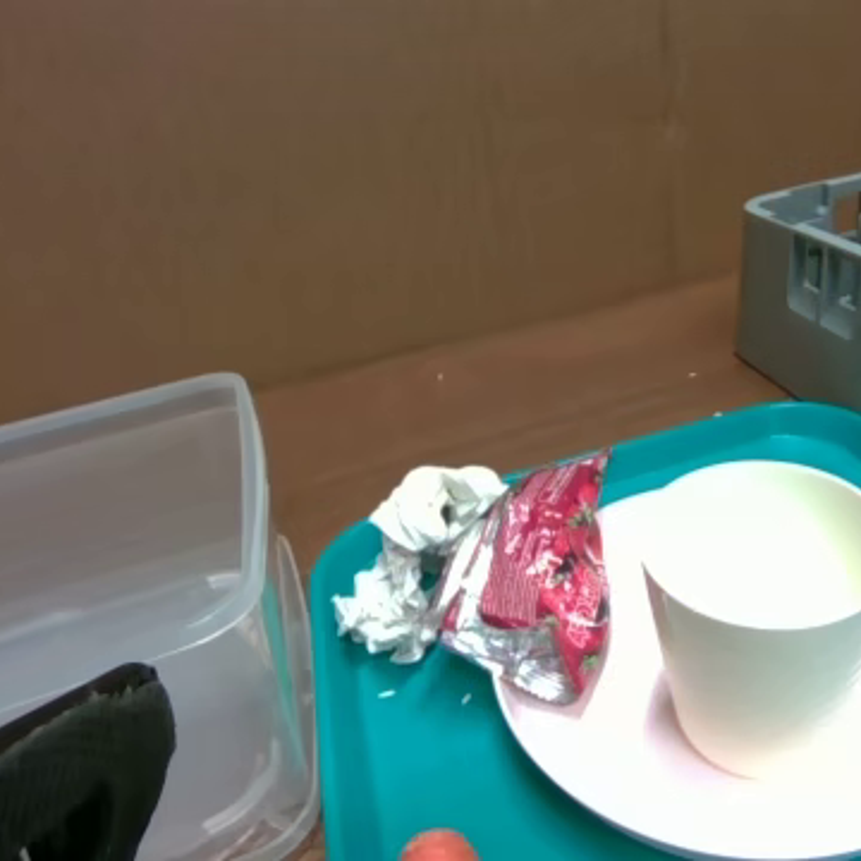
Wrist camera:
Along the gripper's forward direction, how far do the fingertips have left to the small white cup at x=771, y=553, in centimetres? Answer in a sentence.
Ignoring sideways offset, the small white cup at x=771, y=553 is ahead of the fingertips along the tool axis by 14.6 cm.
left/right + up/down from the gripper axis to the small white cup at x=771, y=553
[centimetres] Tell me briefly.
Move 7.7 cm to the right and 7.9 cm down.
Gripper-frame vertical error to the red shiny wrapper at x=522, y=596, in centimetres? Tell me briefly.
It's 11.5 cm down.
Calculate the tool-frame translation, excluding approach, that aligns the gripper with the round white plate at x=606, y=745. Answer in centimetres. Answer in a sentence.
It's 2.3 cm to the right and 14.7 cm down in the gripper's frame.
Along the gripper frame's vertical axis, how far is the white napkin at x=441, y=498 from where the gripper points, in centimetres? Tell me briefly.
Go 10.4 cm down.
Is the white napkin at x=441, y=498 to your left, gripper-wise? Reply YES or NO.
YES
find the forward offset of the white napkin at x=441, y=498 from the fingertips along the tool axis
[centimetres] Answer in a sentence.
Along the gripper's pointing direction, the white napkin at x=441, y=498 lies ahead of the fingertips by 22.2 cm.
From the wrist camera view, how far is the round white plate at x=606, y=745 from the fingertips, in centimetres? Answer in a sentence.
From the fingertips, the distance to the round white plate at x=606, y=745 comes to 19.5 cm.
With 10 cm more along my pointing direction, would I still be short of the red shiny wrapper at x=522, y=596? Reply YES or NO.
YES
